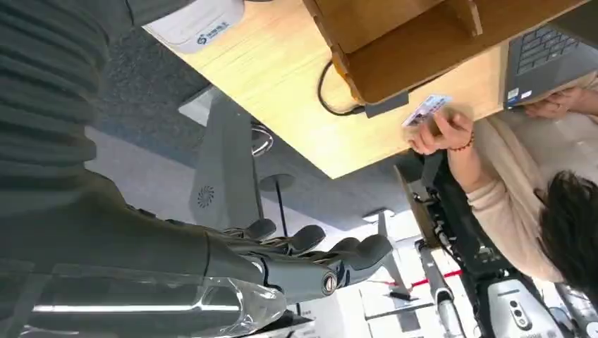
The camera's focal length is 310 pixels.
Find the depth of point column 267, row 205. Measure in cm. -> 270.8cm
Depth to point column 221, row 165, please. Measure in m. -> 1.200m
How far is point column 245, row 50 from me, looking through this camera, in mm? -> 352mm
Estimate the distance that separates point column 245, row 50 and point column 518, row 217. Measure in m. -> 0.718m
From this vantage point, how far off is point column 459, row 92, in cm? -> 51.7cm
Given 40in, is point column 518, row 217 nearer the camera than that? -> Yep
